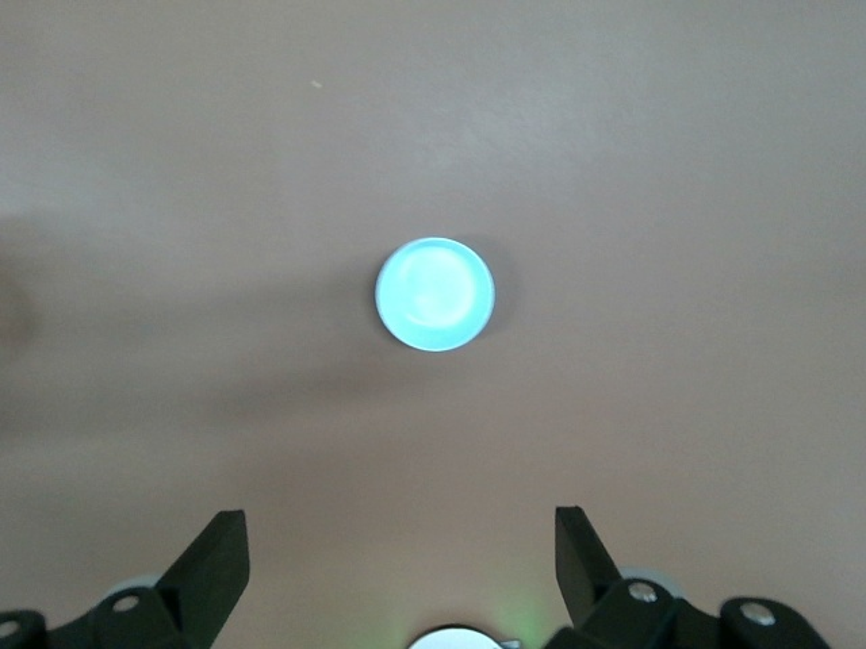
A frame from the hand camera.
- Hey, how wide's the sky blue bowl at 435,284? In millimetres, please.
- Best guess: 127 mm.
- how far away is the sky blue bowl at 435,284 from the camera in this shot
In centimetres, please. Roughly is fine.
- Maybe 57 cm.
